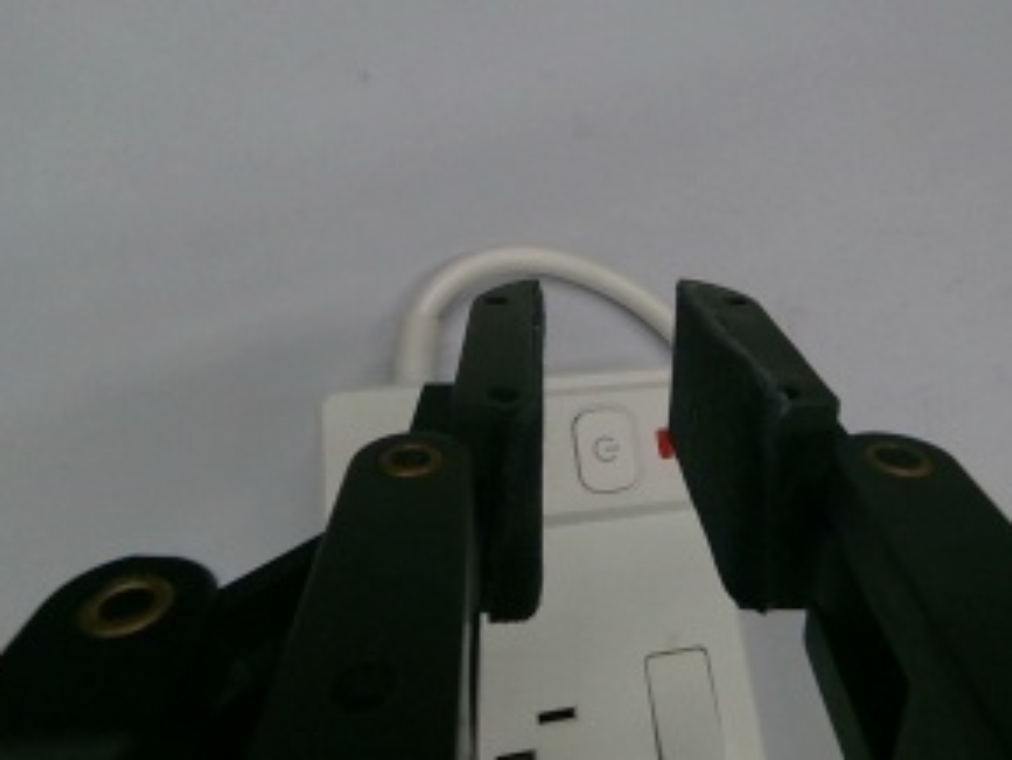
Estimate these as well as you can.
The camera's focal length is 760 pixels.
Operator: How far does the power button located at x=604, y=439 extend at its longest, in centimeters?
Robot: 1.7 cm
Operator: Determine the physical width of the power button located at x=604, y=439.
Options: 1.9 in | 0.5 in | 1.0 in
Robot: 0.5 in
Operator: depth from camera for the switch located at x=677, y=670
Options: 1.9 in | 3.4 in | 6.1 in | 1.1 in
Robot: 6.1 in
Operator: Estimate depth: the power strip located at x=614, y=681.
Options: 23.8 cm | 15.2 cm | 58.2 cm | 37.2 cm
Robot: 15.2 cm
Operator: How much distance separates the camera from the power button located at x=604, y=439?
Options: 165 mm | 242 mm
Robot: 165 mm
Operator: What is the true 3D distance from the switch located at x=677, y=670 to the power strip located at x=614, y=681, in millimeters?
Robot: 13 mm
